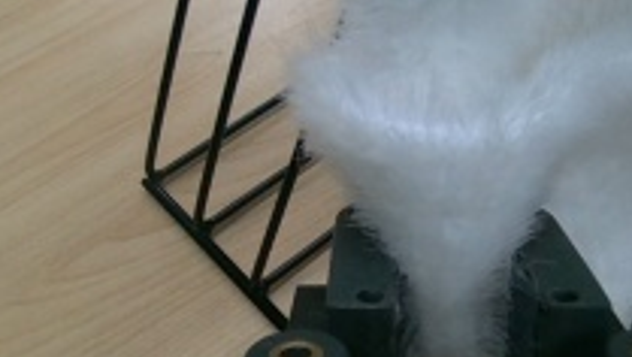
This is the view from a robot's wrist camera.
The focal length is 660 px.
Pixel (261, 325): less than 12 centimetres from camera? no
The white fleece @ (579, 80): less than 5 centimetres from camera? no
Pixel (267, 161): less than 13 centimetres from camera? no
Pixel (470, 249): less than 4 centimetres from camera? no
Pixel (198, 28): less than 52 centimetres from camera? yes
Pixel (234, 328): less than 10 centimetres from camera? no
